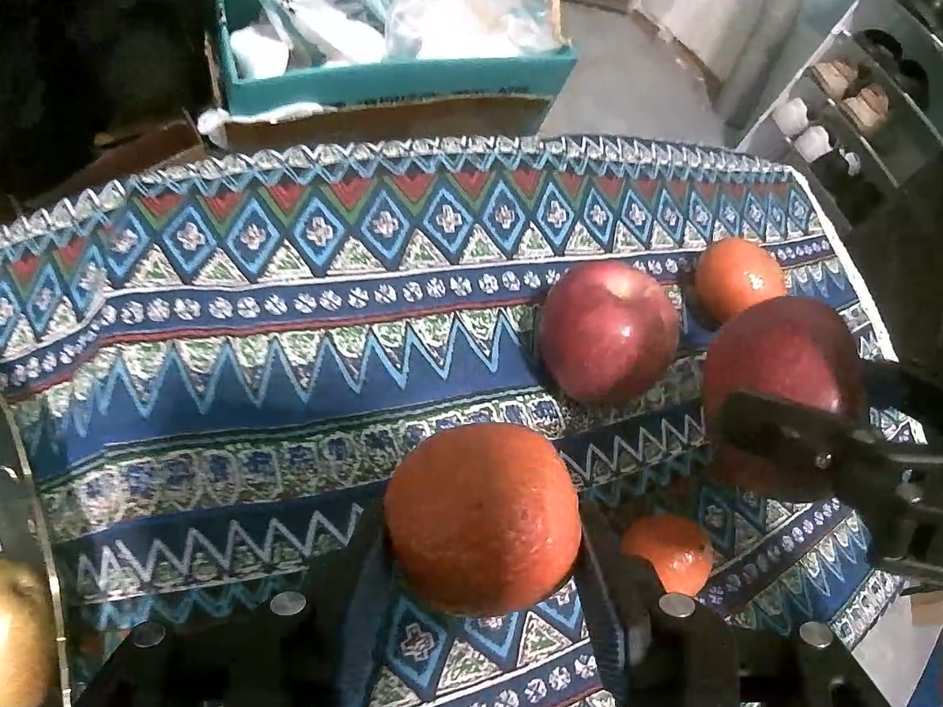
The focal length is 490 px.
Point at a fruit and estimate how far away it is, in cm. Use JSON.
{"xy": [484, 500], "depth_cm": 9.3}
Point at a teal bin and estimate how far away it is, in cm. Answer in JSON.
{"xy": [514, 76], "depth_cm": 41.0}
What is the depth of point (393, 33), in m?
0.376
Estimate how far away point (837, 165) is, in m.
0.791
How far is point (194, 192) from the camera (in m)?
0.212
